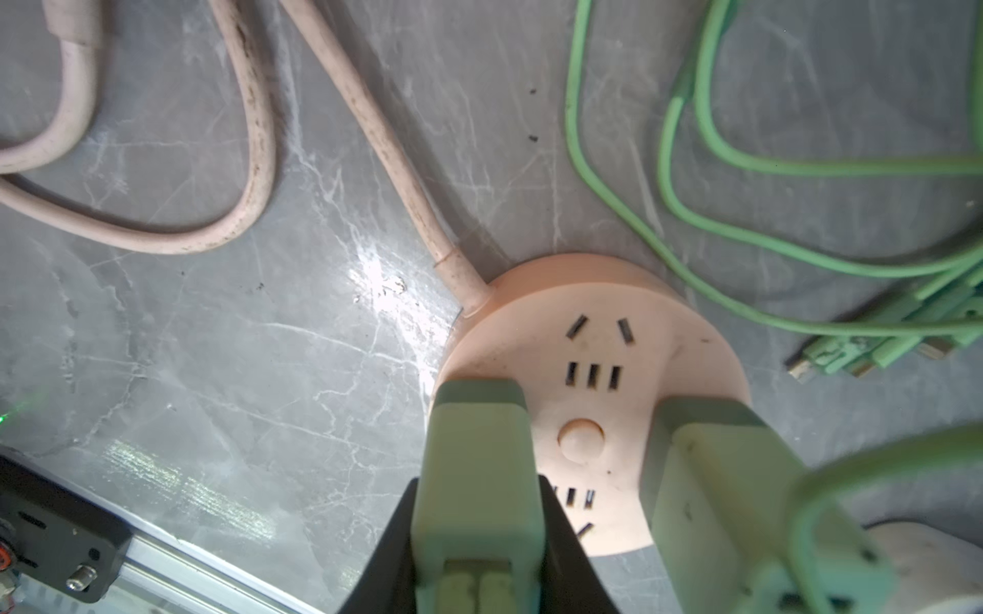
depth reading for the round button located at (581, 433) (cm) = 10.5
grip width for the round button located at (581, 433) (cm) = 1.4
